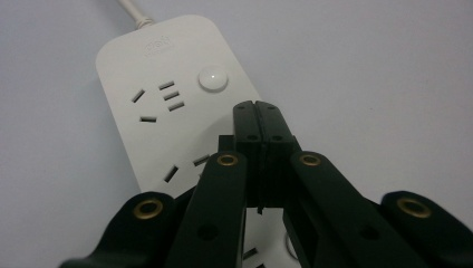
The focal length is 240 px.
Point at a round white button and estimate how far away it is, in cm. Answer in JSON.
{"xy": [213, 79], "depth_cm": 12.3}
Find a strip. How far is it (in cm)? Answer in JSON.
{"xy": [167, 105], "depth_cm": 11.8}
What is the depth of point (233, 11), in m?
0.19
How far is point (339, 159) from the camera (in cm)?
14.4
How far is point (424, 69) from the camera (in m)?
0.17
